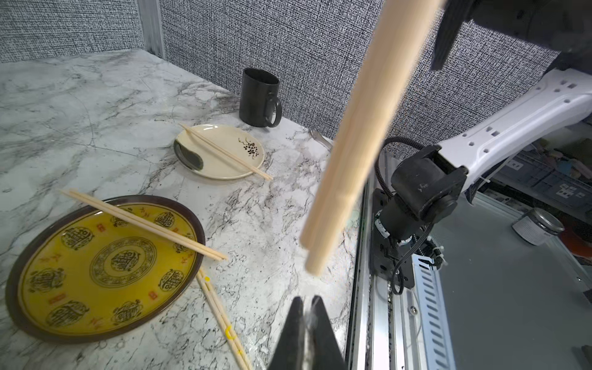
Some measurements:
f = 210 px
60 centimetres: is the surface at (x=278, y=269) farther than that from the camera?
No.
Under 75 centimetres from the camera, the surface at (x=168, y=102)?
Yes.
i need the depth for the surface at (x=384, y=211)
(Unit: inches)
Roughly 13.9 inches.
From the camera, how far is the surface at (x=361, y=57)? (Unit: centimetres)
Roughly 50.9 centimetres.
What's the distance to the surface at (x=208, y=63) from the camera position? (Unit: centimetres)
Roughly 61.5 centimetres.
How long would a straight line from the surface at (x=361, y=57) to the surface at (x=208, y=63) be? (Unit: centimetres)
Roughly 44.1 centimetres.
